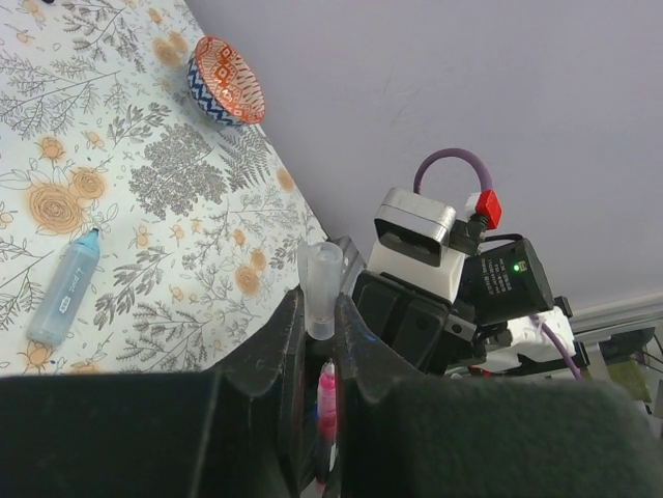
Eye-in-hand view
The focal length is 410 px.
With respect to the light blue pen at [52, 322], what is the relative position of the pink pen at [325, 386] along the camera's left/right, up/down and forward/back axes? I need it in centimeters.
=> 19.4 centimeters to the right, 0.7 centimeters down and 11.5 centimeters back
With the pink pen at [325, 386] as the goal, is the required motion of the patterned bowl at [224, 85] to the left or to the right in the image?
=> right
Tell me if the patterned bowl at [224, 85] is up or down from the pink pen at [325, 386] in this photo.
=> up
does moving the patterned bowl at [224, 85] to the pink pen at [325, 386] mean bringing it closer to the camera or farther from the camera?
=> closer
